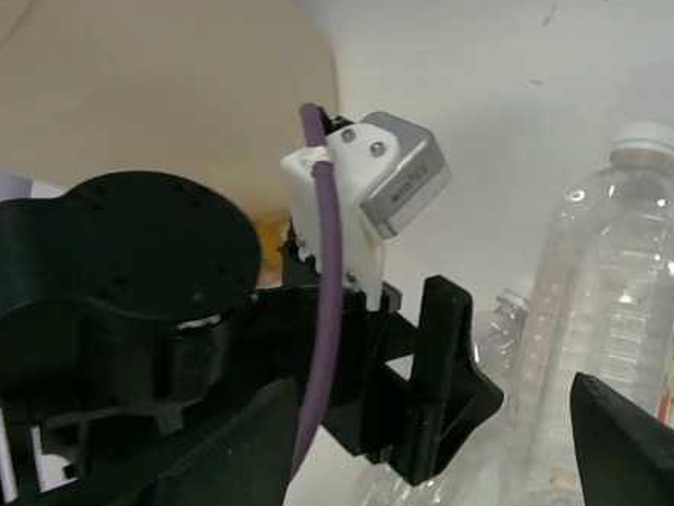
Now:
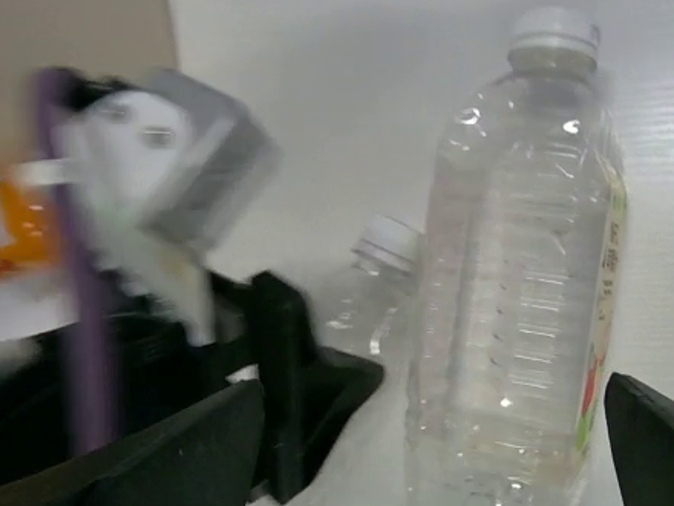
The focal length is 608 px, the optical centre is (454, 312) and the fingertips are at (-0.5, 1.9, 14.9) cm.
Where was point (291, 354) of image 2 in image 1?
[453, 341]
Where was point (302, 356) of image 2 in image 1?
[458, 349]
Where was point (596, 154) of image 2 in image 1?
out of view
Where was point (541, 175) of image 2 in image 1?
[631, 240]
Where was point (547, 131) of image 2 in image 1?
[638, 208]
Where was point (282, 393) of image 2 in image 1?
[435, 376]
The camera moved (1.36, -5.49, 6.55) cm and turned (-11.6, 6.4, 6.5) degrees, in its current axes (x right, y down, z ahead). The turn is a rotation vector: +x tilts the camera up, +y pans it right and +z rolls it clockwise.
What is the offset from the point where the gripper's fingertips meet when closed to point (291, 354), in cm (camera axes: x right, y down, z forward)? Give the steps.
In image 1: (453, 341)
Lens distortion: small
Without the rotation = (453, 341) rotated by (11.6, -6.4, -6.5) degrees = (381, 221)
Parallax in y = 221 − 354 = -133 px
Pixels from centre = 221 − 312 = -91 px
Depth = (focal length × move down − pixels from centre × move ahead) ÷ parallax = (608 × (-5.49) − (-91) × 6.55) ÷ (-133) = (-3337.92 − (-596.05)) ÷ (-133) = -2741.87 ÷ (-133) = 20.6 cm
Right of the camera = (x − centre x) × depth ÷ focal length = (291 − 454) × 20.6 ÷ 608 = -5.5 cm
Down from the camera = (y − centre y) × depth ÷ focal length = (354 − 312) × 20.6 ÷ 608 = 1.4 cm
Offset = (right, down, depth) − fingertips = (-5.5, 1.4, 20.6) − (-0.5, 1.9, 14.9) = (-5.0, -0.5, 5.7) cm
Between the fingers? no
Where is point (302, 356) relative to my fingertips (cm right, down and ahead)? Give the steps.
In image 1: (458, 349)
Lens distortion: small
Without the rotation = (458, 349) rotated by (11.6, -6.4, -6.5) degrees = (387, 228)
Parallax in y = 228 − 356 = -128 px
Pixels from centre = 228 − 312 = -84 px
Depth = (focal length × move down − pixels from centre × move ahead) ÷ parallax = (608 × (-5.49) − (-84) × 6.55) ÷ (-128) = (-3337.92 − (-550.2)) ÷ (-128) = -2787.72 ÷ (-128) = 21.8 cm
Right of the camera = (x − centre x) × depth ÷ focal length = (302 − 454) × 21.8 ÷ 608 = -5.5 cm
Down from the camera = (y − centre y) × depth ÷ focal length = (356 − 312) × 21.8 ÷ 608 = 1.6 cm
Offset = (right, down, depth) − fingertips = (-5.5, 1.6, 21.8) − (-0.5, 1.9, 14.9) = (-5.0, -0.3, 6.9) cm
Between the fingers? no
